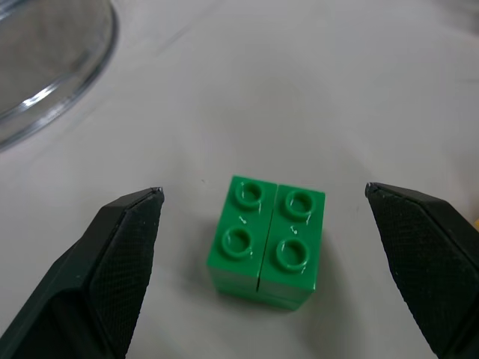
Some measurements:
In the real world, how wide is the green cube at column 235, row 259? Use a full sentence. A grasp on the green cube at column 235, row 259 requires a jaw opening of about 1.7 cm.
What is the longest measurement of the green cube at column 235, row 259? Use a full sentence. Lengthwise, the green cube at column 235, row 259 comes in at around 4.4 cm.
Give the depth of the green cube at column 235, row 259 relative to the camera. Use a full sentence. The green cube at column 235, row 259 lies at roughly 9.4 cm from the camera.
